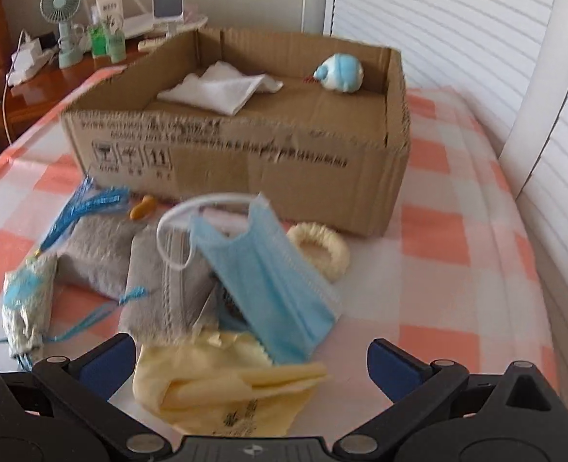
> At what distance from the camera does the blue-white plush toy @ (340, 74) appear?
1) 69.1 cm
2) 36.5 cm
2) 36.5 cm
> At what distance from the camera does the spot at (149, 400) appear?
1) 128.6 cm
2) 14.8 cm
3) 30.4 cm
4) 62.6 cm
2) 14.8 cm
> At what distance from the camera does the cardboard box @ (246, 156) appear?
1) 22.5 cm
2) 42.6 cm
1) 22.5 cm
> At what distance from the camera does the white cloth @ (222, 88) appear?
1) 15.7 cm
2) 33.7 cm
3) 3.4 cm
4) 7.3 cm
2) 33.7 cm
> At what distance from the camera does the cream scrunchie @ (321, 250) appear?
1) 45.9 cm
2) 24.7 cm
2) 24.7 cm
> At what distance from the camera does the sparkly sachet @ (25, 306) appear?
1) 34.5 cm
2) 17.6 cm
2) 17.6 cm
